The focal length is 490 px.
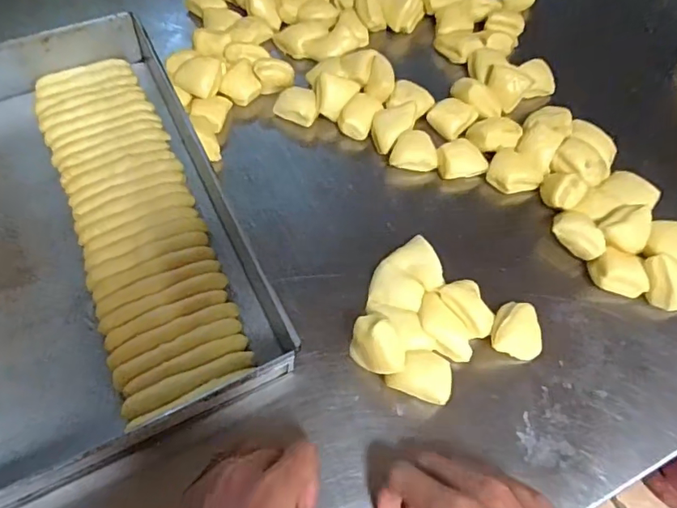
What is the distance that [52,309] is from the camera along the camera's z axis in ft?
1.306

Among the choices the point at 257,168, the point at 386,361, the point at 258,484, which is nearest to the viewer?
the point at 258,484

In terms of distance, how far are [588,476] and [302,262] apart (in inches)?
10.71

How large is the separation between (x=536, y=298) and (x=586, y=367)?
6.8cm

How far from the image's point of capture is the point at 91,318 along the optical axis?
0.399 meters

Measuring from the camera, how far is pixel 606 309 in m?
0.449

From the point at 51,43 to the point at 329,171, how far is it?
0.312m

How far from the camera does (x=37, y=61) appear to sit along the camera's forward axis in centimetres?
48.3

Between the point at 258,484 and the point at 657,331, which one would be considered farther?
the point at 657,331

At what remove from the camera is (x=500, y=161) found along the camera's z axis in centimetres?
49.1

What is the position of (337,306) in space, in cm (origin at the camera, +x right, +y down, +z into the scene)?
(-0.2, 4.6, 43.2)

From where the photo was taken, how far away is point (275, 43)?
0.569 meters

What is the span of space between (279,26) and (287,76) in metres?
0.093

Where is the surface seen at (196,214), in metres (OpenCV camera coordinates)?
(-0.131, -0.037, 0.445)

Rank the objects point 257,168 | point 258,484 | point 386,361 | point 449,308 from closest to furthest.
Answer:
point 258,484
point 386,361
point 449,308
point 257,168

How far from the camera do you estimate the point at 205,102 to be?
0.493 meters

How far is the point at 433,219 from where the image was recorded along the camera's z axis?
489mm

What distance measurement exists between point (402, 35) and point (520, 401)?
1.419ft

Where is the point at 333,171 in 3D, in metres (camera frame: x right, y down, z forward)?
(-0.006, -0.083, 0.501)

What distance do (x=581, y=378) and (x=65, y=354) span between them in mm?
414

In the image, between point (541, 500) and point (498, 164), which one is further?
point (498, 164)

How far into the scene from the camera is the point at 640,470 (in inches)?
14.81
